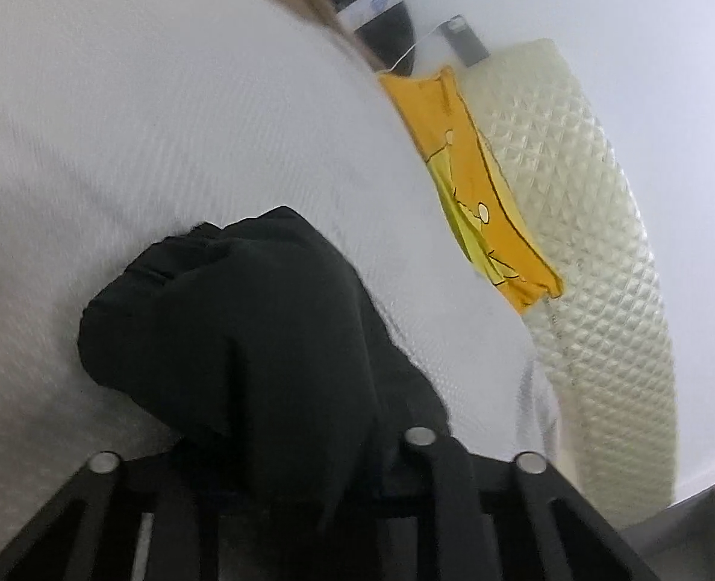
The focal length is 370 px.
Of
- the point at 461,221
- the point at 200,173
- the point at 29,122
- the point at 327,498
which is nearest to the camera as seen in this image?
the point at 327,498

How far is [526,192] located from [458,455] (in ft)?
3.19

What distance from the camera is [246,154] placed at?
0.720 ft

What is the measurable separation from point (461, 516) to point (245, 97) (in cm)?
28.0

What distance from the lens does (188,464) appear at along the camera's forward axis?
75mm

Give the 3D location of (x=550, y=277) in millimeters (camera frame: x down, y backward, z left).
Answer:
(-26, -858, -489)

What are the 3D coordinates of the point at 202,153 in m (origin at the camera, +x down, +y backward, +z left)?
(-0.076, -0.185, 0.085)

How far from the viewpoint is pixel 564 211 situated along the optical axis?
882 mm

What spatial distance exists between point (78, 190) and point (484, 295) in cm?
48.8

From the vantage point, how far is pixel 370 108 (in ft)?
1.57

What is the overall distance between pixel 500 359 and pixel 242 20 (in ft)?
1.59

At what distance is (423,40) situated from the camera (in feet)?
3.25

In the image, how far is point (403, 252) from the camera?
14.58 inches

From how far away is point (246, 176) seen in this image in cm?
21.2

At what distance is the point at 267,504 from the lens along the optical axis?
0.07 m

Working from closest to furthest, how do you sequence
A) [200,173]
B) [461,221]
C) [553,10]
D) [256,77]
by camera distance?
[200,173] < [256,77] < [461,221] < [553,10]

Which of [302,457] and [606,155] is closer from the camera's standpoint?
[302,457]

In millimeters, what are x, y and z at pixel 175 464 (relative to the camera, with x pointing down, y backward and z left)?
(42, -74, 42)

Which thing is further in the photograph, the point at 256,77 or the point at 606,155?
the point at 606,155

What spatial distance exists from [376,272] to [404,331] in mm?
55

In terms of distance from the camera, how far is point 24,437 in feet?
0.24

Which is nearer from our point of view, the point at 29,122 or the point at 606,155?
the point at 29,122

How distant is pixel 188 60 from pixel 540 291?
85.0 centimetres
